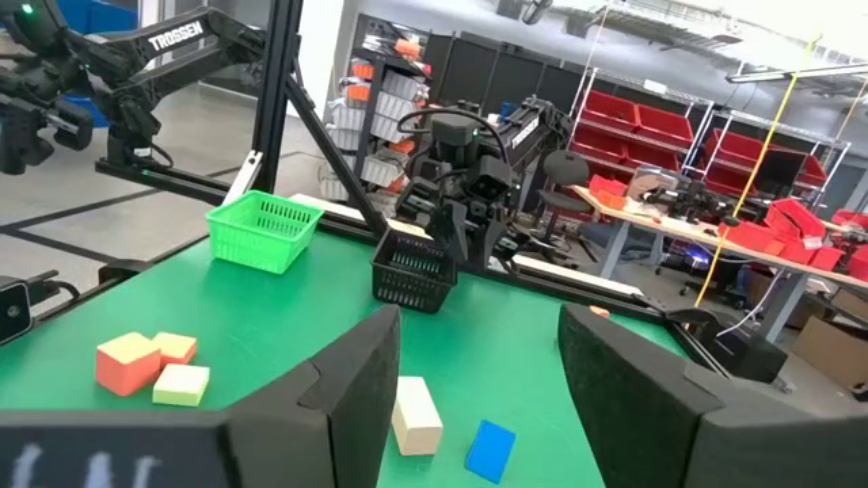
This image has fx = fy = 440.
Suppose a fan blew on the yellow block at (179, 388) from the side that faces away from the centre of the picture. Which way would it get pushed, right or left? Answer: right
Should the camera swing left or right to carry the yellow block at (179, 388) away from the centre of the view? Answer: right
